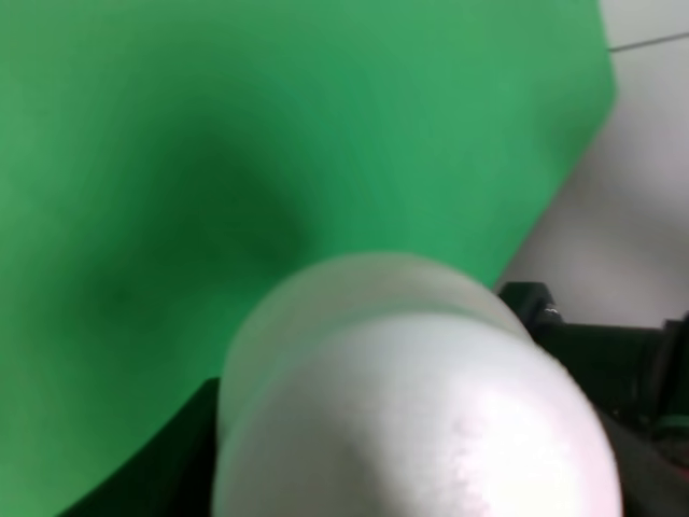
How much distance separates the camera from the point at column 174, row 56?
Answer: 11 inches
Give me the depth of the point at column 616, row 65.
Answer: 23 inches
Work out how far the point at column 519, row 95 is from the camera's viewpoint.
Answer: 18 inches
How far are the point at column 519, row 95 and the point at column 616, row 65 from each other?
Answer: 7 inches
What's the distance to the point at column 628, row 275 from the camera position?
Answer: 25 inches
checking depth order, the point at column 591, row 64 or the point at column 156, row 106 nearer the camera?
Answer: the point at column 156, row 106
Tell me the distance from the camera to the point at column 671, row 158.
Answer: 24 inches
